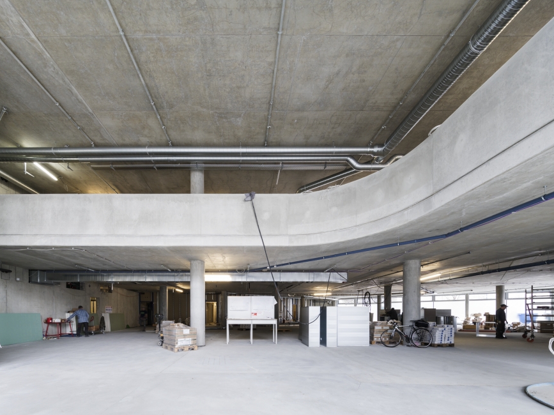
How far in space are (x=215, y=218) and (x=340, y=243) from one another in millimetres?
4029

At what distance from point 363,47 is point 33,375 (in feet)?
36.3

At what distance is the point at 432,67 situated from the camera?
10.6 m

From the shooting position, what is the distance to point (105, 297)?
85.8 ft

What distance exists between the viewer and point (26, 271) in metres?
17.6

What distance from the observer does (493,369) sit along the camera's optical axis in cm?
971

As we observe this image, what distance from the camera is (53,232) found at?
37.9 feet

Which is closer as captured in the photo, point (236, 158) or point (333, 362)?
point (333, 362)

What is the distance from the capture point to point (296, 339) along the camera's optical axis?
1779cm

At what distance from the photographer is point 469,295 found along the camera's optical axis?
43.4 metres

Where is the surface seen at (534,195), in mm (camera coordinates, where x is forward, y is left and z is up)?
(7597, -4964, 226)

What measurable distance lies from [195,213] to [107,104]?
4424mm

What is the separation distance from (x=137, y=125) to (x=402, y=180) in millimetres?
9165

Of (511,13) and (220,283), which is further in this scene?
(220,283)

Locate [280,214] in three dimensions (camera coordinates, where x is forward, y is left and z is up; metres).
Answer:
(12.25, -0.09, -0.24)

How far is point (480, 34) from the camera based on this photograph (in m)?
8.66

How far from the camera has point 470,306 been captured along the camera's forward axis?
4281 cm

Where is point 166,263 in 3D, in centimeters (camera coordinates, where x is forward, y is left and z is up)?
(1653, 489, -247)

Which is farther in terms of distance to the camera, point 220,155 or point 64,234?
point 220,155

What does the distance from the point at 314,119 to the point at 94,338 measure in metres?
14.8

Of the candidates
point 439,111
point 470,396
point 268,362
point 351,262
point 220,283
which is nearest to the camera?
point 470,396

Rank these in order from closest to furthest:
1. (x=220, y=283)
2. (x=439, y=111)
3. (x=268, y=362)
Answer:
(x=268, y=362)
(x=439, y=111)
(x=220, y=283)

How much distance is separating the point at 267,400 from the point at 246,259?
29.9ft
